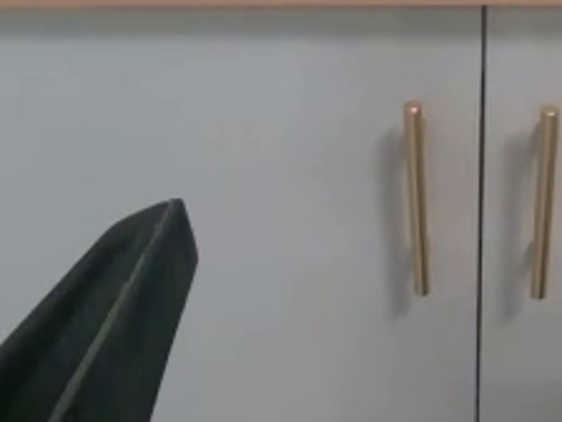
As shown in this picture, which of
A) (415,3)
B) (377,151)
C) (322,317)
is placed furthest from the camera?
(322,317)

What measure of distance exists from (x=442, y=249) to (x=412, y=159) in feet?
0.337

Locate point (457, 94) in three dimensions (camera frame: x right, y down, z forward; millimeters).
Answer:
(108, -71, 497)

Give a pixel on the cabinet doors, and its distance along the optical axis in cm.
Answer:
(480, 300), 59.8 cm

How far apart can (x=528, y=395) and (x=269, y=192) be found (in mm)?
278

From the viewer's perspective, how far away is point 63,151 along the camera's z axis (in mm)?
586

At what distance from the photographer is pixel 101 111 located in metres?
0.560

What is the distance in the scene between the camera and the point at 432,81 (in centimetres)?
49.5

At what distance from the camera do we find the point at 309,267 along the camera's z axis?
1.992 feet

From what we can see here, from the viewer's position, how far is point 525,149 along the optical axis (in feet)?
1.676

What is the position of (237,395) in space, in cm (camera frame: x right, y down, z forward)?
(-3.5, 15.8, 71.3)

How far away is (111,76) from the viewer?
541 millimetres

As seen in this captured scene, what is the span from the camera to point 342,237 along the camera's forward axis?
1.917 ft

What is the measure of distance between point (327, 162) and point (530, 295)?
0.181m

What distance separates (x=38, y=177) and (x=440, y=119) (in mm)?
280

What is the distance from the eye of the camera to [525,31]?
0.462m

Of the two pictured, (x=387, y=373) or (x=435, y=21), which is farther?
(x=387, y=373)

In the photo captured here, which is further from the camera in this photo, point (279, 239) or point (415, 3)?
point (279, 239)
